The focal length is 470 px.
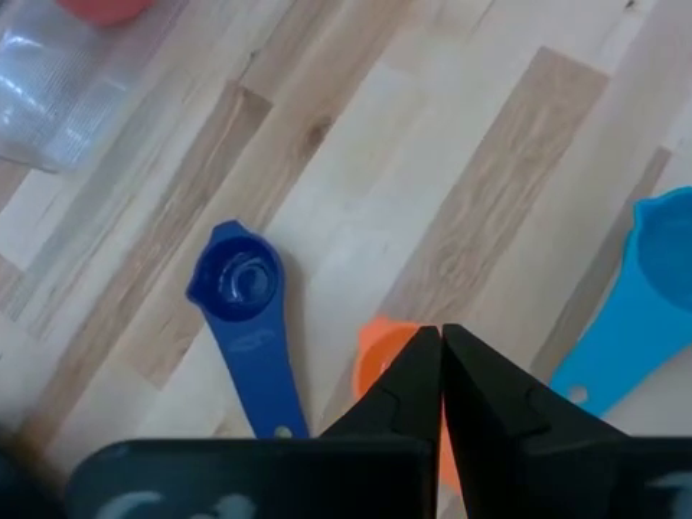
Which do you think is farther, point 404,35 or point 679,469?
point 404,35

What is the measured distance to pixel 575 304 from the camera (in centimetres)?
25.2

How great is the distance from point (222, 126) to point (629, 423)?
0.309m

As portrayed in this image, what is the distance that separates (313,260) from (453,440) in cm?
21.1

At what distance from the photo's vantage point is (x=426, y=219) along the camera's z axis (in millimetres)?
281

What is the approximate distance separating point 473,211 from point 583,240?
0.065 m

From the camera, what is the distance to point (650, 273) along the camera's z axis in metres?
0.239

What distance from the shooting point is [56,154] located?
353mm

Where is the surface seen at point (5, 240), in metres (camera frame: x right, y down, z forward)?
(-0.237, -0.013, 0.350)

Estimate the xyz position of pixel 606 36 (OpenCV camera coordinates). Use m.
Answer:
(0.161, -0.138, 0.273)

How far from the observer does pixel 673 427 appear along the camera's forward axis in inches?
9.02

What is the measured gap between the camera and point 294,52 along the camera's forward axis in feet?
1.059

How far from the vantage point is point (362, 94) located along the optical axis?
1.002ft

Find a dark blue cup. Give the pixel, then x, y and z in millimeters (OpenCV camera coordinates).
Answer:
[237,281], at (-66, 14, 295)

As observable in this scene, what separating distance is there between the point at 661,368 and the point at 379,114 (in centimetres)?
22.3

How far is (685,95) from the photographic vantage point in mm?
256

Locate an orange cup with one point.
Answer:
[384, 351]

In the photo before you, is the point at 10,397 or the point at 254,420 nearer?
the point at 254,420

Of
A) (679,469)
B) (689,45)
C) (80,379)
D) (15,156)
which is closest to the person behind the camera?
(679,469)
